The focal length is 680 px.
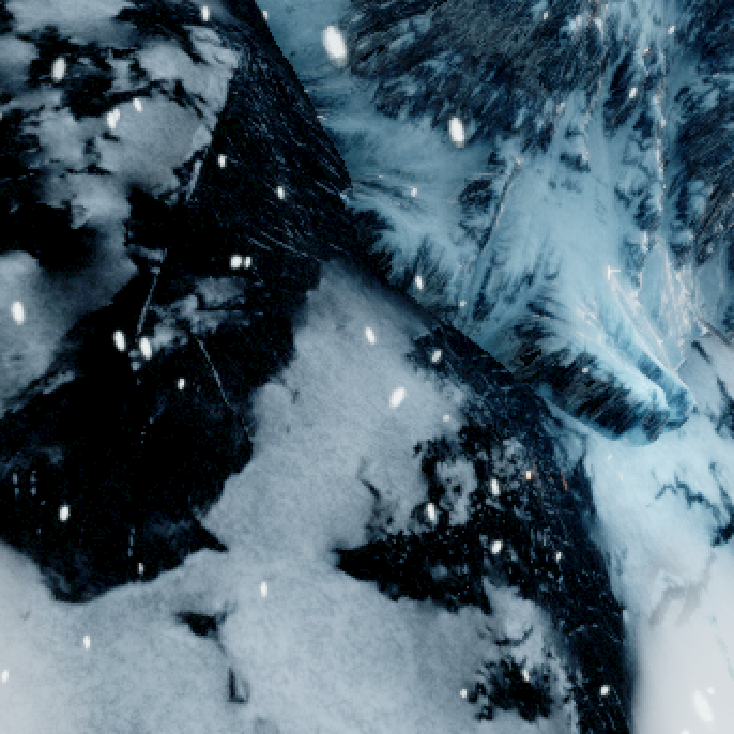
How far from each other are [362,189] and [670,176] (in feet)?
19.4

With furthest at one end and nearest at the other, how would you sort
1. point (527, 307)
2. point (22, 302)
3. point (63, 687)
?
point (527, 307) → point (22, 302) → point (63, 687)

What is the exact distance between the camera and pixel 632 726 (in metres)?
6.58

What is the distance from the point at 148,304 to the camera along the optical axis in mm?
5189

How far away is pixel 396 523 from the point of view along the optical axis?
5620 mm

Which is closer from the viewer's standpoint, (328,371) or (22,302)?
(22,302)

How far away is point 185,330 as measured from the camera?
527cm

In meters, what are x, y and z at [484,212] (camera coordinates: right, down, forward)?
(1.43, -1.88, 7.98)

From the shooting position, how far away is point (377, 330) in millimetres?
6708

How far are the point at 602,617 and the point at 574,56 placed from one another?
6743 millimetres

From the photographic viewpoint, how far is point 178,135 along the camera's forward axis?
5713 mm

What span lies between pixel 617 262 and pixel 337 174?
4512mm

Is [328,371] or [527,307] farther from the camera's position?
[527,307]

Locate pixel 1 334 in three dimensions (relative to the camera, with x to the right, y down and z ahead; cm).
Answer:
(-249, -26, 483)

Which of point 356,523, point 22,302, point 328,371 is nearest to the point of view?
point 22,302

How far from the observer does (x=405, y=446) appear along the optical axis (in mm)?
5995

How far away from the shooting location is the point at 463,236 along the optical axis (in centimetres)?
786

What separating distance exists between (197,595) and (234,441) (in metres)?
1.05

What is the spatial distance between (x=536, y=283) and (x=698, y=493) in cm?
354

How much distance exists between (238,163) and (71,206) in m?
1.52

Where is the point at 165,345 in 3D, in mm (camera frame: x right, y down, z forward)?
(-1453, -192, 5090)

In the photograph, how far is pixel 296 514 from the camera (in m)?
5.31

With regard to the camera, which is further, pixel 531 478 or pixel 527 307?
pixel 527 307
